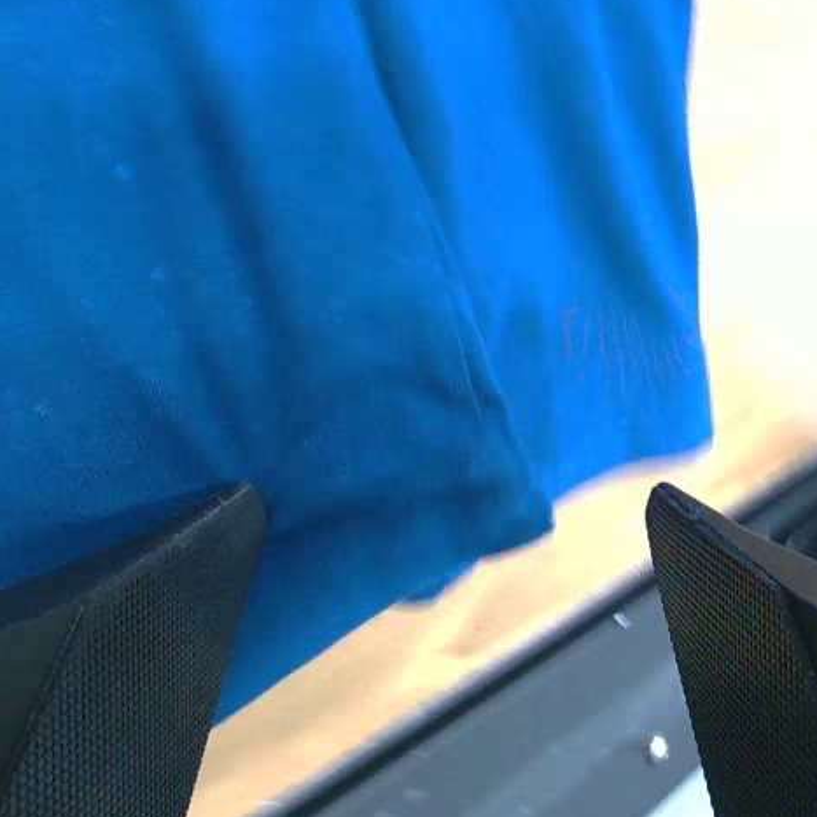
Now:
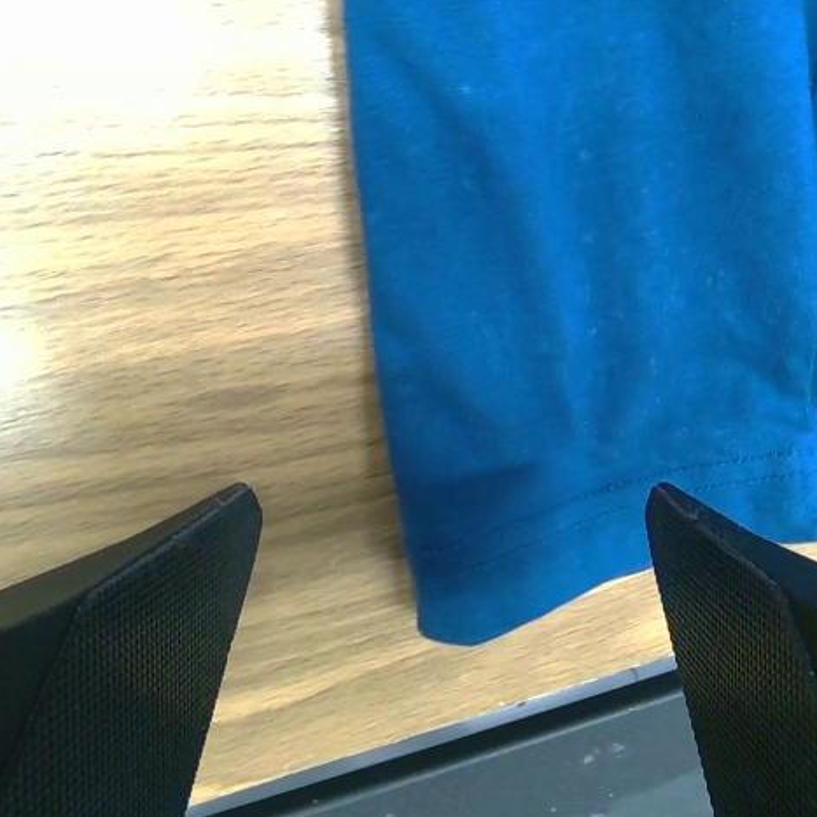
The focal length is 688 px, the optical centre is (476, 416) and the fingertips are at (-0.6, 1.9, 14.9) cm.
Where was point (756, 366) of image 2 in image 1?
[408, 385]
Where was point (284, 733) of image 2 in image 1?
out of view
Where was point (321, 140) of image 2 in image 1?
out of view
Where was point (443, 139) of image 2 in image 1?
out of view
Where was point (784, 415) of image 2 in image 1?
[453, 426]
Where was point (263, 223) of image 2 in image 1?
out of view
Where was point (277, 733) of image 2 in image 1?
out of view
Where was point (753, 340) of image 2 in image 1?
[393, 360]
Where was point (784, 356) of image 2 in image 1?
[433, 367]
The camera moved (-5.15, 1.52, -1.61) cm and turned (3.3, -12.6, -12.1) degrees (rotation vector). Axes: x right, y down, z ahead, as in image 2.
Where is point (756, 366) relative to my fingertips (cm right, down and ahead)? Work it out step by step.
Match in image 1: (408, 385)
Lens distortion: small
Corrected for the turn = (408, 385) rotated by (-3.3, 12.6, 12.1) degrees = (563, 427)
Parallax in x = 563 − 756 = -193 px
Pixels from centre = 563 − 476 = 87 px
Depth = (focal length × move right − pixels from centre × move ahead) ÷ parallax = (688 × (-5.15) − 87 × (-1.61)) ÷ (-193) = (-3543.2 − (-140.07)) ÷ (-193) = -3403.13 ÷ (-193) = 17.6 cm
Right of the camera = (x − centre x) × depth ÷ focal length = (756 − 476) × 17.6 ÷ 688 = 7.2 cm
Down from the camera = (y − centre y) × depth ÷ focal length = (366 − 416) × 17.6 ÷ 688 = -1.3 cm
From the fingertips = (right, down, depth) − fingertips = (7.2, -1.3, 17.6) − (-0.6, 1.9, 14.9) = (7.8, -3.2, 2.7) cm
Is that point where the fingertips would close? no
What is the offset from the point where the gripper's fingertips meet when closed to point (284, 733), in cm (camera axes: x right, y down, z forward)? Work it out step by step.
Match in image 1: out of view, so can't triangulate
Depth ≈ 17.6 cm
Right of the camera = (x − centre x) × depth ÷ focal length = (284 − 476) × 17.6 ÷ 688 = -4.9 cm
Down from the camera = (y − centre y) × depth ÷ focal length = (733 − 416) × 17.6 ÷ 688 = 8.1 cm
From the fingertips = (right, down, depth) − fingertips = (-4.9, 8.1, 17.6) − (-0.6, 1.9, 14.9) = (-4.3, 6.2, 2.7) cm
Is that point where the fingertips would close? no
